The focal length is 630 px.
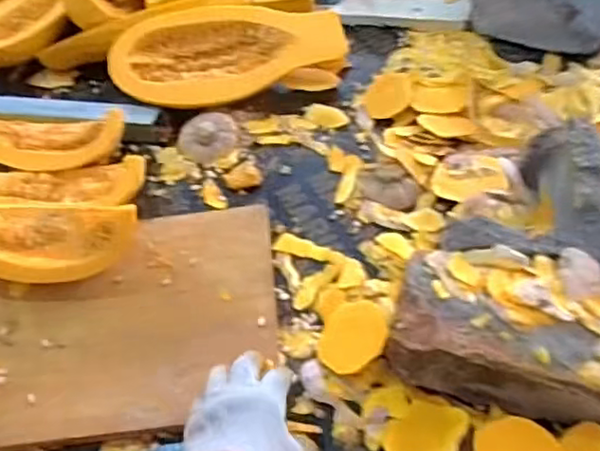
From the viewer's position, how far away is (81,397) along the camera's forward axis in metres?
0.648

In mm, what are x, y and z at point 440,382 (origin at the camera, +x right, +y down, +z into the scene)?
(133, 148, 603)

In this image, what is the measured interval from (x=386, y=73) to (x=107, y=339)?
1.848ft

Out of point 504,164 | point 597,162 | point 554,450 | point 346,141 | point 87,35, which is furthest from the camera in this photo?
point 87,35

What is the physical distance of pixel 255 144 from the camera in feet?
2.923

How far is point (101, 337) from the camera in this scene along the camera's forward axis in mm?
689

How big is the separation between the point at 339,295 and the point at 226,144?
30.1 centimetres

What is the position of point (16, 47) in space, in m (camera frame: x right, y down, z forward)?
(-0.466, -0.292, 1.028)

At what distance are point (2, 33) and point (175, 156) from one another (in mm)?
448

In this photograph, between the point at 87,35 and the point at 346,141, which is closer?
the point at 346,141

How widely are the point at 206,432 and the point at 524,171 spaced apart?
47.1 centimetres

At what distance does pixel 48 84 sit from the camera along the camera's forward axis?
1.040 metres

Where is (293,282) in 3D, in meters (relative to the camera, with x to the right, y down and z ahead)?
(-0.008, 0.066, 0.736)

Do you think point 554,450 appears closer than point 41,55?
Yes

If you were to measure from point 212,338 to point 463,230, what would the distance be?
283 millimetres

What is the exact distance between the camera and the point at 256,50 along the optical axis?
0.950m

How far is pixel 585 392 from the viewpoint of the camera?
548 mm

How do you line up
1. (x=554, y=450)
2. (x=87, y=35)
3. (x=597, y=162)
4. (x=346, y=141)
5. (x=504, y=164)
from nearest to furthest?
(x=554, y=450), (x=597, y=162), (x=504, y=164), (x=346, y=141), (x=87, y=35)

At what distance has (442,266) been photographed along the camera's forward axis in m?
0.627

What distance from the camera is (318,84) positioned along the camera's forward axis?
0.947 metres

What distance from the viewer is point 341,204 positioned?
31.89 inches

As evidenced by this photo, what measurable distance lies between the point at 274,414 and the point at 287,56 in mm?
578
